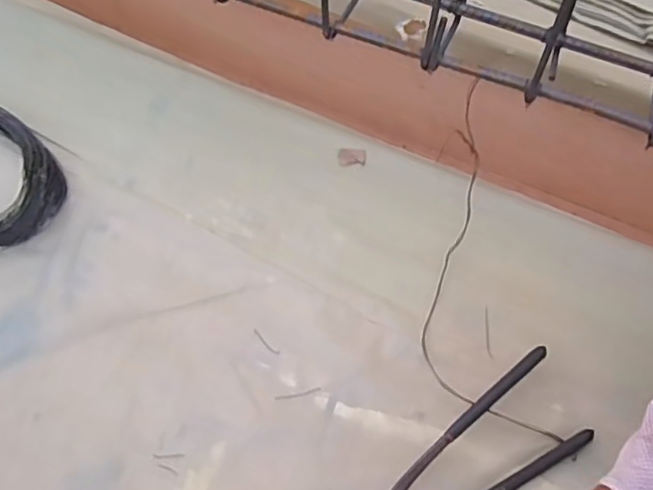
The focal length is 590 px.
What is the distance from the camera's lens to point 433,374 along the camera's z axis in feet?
1.645

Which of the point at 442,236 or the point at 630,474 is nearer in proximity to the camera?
the point at 630,474

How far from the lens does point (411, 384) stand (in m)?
0.504

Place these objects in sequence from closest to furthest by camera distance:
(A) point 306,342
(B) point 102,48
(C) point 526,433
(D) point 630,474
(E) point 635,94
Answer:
(D) point 630,474 → (C) point 526,433 → (A) point 306,342 → (E) point 635,94 → (B) point 102,48

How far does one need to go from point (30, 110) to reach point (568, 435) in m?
0.623

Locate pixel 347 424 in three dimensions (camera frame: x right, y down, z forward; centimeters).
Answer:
(1.9, 14.8, 49.5)

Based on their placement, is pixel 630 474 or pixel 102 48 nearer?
pixel 630 474

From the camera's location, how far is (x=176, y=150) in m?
0.626

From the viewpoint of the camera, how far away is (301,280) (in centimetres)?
55.3

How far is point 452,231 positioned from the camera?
0.558m

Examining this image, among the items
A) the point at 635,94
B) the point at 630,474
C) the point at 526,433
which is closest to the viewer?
the point at 630,474

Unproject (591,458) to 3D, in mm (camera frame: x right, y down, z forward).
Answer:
(214, 172, 461)

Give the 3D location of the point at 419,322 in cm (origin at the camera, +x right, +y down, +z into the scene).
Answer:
(8.3, 6.9, 51.9)

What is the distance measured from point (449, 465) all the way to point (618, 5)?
20.34 inches

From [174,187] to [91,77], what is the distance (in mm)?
188

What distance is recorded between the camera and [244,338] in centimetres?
53.6

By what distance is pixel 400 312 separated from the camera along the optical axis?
1.725 feet

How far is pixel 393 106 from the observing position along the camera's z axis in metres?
0.843

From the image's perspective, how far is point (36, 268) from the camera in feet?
1.889

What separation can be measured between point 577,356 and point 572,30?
372mm

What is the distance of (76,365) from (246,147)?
10.25 inches

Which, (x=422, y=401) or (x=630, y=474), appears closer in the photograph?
(x=630, y=474)

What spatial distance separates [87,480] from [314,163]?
0.343 meters
